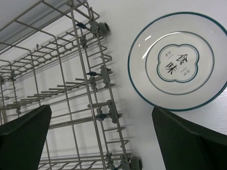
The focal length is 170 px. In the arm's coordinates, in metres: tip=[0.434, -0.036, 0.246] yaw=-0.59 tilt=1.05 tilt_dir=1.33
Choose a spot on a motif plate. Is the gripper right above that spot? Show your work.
Motif plate: pixel (183, 60)
Where the gripper would land: (160, 105)
Offset right in the image ~ 0.049 m
Offset up in the image ~ 0.093 m
Image right, in the arm's axes = (cos(yaw), sin(yaw)) = (cos(-0.59), sin(-0.59)) = (0.831, -0.556)
Image up, in the arm's axes = (-sin(yaw), cos(yaw)) = (0.556, 0.831)
Move = offset right * image right + offset up * image up = 0.049 * (0.831, -0.556) + 0.093 * (0.556, 0.831) = (0.092, 0.050) m
New position = tip + move = (0.434, -0.036) + (0.092, 0.050) = (0.526, 0.014) m
Length of the move = sqrt(0.092**2 + 0.050**2) = 0.105 m
Lined up (within 0.02 m)? 0.105 >= 0.02, so no
